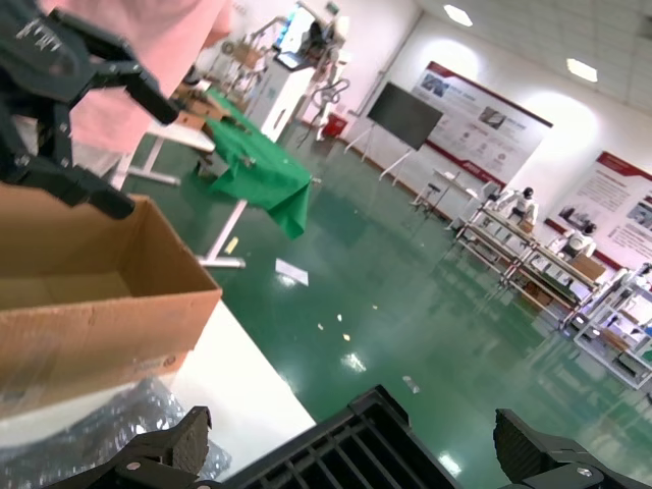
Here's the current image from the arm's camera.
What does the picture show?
A tilted view of a bright workshop or lab with a shiny green floor, black grippers in the foreground, a cardboard box on a white table, and wall posters and equipment in the background.
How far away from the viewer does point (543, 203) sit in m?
approx. 6.22 m
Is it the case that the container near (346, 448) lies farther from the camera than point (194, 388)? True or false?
false
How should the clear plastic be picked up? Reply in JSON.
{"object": "clear plastic", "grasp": "pinch a loose fold", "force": "gentle", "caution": "it is thin and may slip or tear"}
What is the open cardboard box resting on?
The open cardboard box is on a white tabletop.
